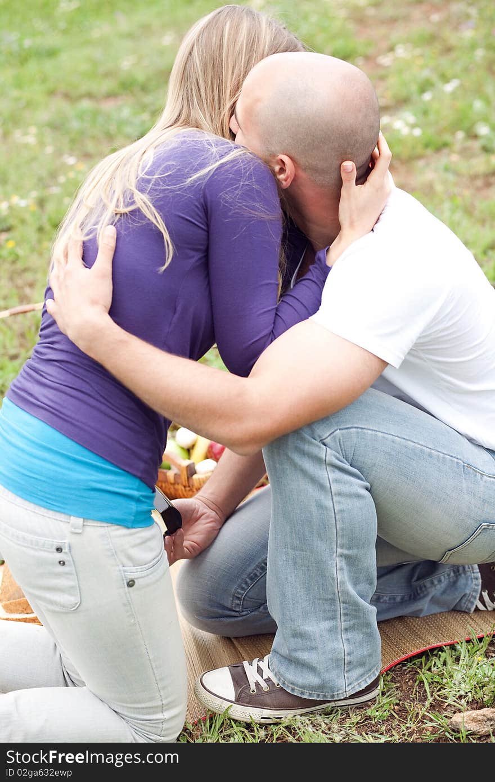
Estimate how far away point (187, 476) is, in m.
2.762
